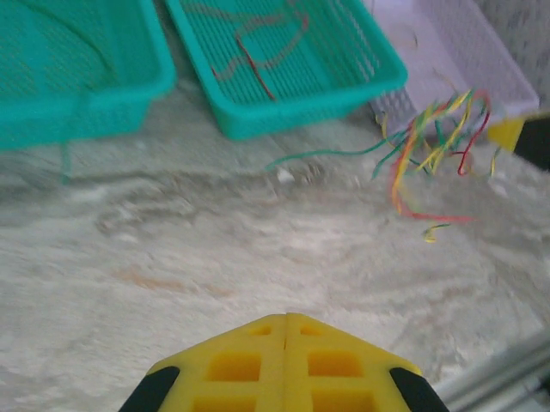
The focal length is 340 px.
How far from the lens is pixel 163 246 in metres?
0.360

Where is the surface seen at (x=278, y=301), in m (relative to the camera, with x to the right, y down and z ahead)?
(-0.001, 0.104, 0.370)

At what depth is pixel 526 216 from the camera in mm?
533

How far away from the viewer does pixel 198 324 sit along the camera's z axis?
1.111ft

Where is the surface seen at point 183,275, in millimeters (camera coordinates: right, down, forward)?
(-101, 72, 354)

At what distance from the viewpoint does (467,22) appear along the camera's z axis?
60.4 cm

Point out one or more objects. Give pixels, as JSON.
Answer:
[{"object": "single green strand", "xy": [328, 153]}]

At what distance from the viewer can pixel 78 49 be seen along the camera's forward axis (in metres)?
0.425

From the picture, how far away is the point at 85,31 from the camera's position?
439 mm

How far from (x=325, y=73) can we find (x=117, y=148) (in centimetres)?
32.5

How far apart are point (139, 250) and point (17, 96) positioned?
0.752 ft

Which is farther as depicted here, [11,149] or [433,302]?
[433,302]

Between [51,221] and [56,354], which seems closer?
[56,354]

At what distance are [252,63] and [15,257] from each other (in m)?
0.379

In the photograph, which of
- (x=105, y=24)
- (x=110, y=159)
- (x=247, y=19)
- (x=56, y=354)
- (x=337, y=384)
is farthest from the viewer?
(x=247, y=19)

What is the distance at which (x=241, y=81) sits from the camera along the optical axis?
1.566ft

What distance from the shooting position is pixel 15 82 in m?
0.384

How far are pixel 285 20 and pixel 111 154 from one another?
360 mm
